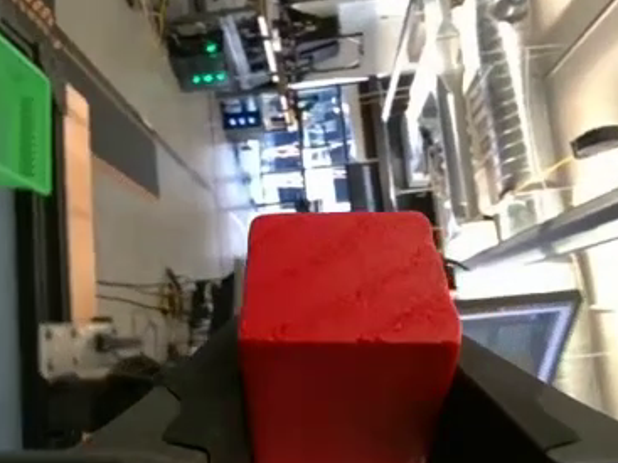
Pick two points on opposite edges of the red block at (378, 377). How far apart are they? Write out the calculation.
Actual size ~ 3.0 cm
Opposite edges: (243, 377), (452, 377)
Apparent size = 452 - 243 = 209 px
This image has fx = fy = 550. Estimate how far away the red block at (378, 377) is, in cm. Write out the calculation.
Distance = focal length * actual size / apparent size = 550 * 3.0 / 209 = 7.9 cm
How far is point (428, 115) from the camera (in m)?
5.29
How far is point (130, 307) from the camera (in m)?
3.01
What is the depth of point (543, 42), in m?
3.98
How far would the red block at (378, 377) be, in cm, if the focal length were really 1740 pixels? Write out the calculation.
Distance = focal length * actual size / apparent size = 1740 * 3.0 / 209 = 25.0 cm
